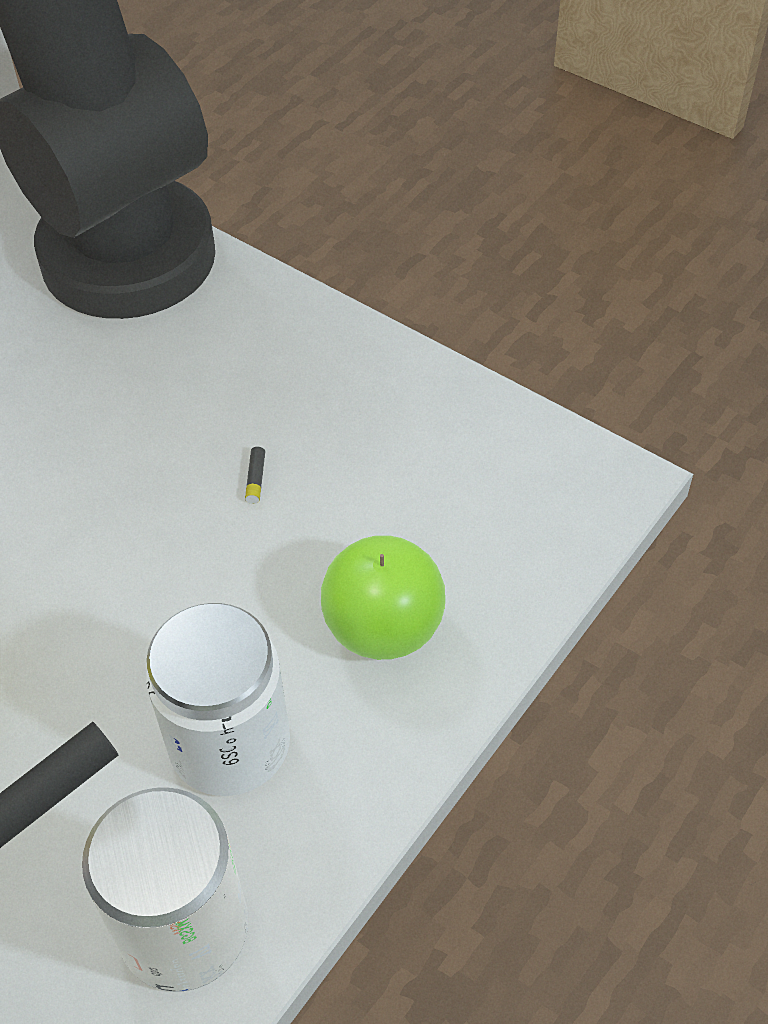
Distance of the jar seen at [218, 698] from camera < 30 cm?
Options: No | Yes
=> No
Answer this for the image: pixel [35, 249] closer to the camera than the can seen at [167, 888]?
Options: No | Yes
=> No
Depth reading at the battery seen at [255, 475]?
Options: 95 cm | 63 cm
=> 95 cm
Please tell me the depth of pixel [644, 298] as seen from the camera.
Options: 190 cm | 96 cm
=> 190 cm
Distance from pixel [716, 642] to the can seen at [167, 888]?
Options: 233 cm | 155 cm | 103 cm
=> 103 cm
